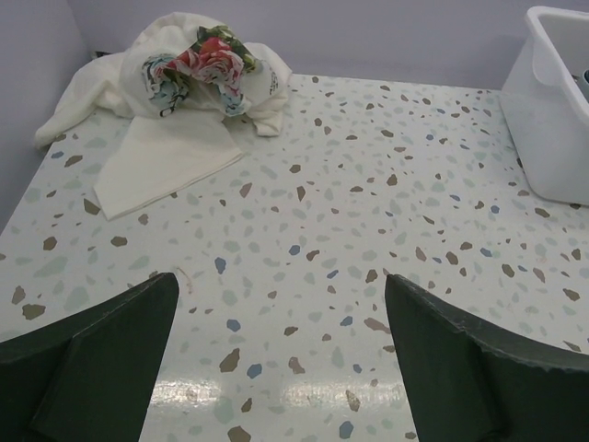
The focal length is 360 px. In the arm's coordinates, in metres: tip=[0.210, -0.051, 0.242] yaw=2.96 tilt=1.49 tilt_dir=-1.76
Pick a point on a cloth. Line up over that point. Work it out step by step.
Cloth: at (179, 96)
Spot straight below the gripper: (270, 399)
Gap right in the image: about -0.141 m
Gap up in the image: about 0.365 m
Image right, in the arm's axes = (cos(yaw), sin(yaw)) = (cos(2.96), sin(2.96)) = (-0.984, 0.181)
Image up, in the arm's axes = (-sin(yaw), cos(yaw)) = (-0.181, -0.984)
Move = gap right * image right + gap up * image up = -0.141 * (-0.984, 0.181) + 0.365 * (-0.181, -0.984) = (0.073, -0.385) m
New position = tip + move = (0.210, -0.051) + (0.073, -0.385) = (0.283, -0.436) m
Distance to move = sqrt(0.073^2 + (-0.385)^2) = 0.392 m
Lined up before the move (within 0.02 m)? 0.392 >= 0.02, so no
